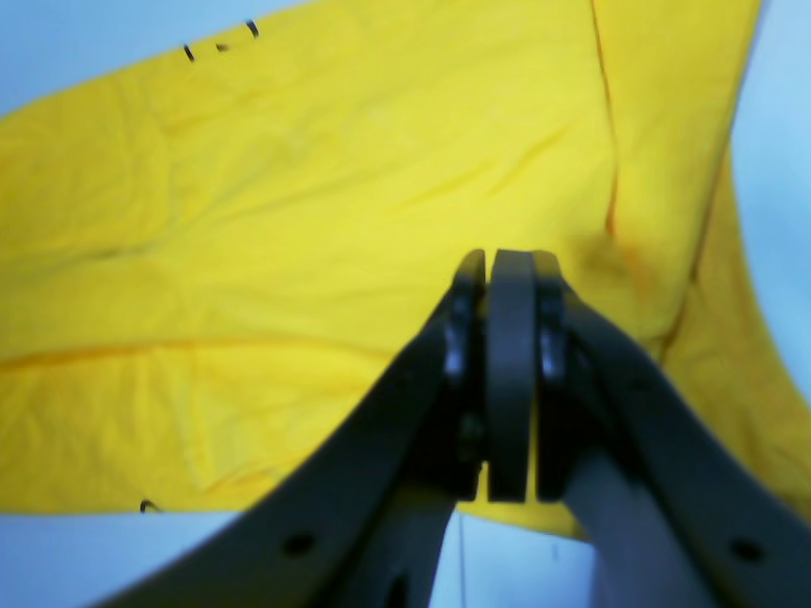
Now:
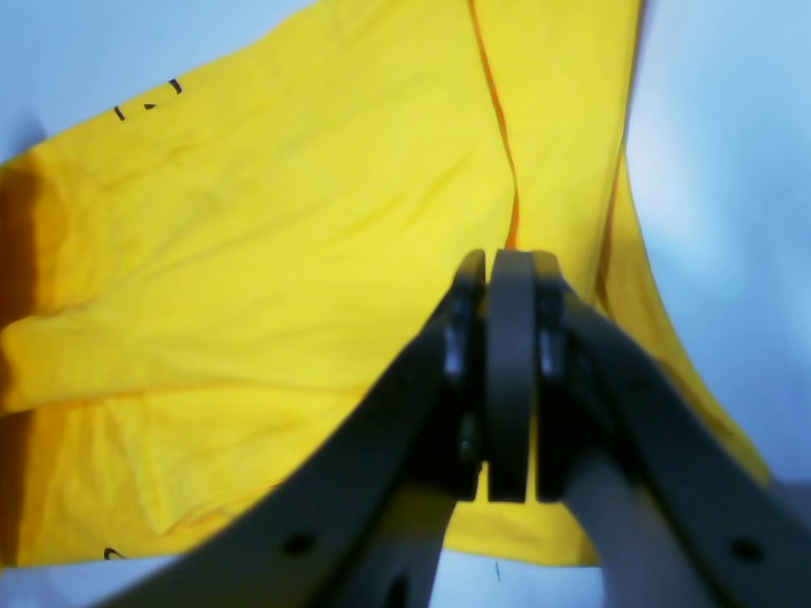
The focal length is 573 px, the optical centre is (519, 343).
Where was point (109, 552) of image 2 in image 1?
[145, 504]
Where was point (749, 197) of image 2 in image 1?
out of view
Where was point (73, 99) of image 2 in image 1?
[135, 39]
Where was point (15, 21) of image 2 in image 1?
out of view
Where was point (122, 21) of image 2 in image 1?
out of view
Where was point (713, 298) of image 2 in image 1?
[805, 291]
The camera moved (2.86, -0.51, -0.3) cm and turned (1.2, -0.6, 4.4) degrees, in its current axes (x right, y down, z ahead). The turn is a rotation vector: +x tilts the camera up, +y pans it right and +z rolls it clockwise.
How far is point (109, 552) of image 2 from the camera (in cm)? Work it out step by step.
Same point in image 1: (145, 504)
Lens distortion: small
With the camera's turn undone = (145, 504) rotated by (-1.2, 0.6, -4.4) degrees = (165, 544)
Disparity in x = 165 - 109 = 56 px
Pixels from centre = 165 - 519 = -354 px
Depth = (focal length × move right - pixels from centre × move ahead) / disparity = (573 × 2.86 - (-354) × (-0.3)) / 56 = (1638.78 - 106.2) / 56 = 1532.58 / 56 = 27.4 cm
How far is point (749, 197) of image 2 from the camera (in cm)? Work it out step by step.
Same point in image 1: out of view, so can't triangulate
Depth ≈ 17.9 cm
